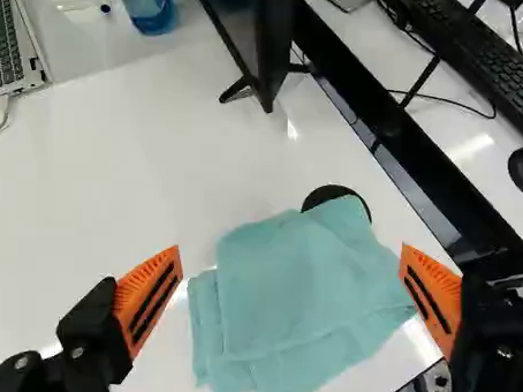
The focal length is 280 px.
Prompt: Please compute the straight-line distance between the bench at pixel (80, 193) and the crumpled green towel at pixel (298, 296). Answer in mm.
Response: 307 mm

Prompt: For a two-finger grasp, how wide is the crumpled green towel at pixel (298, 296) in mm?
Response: 234 mm

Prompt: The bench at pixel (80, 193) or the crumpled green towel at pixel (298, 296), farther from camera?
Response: the bench

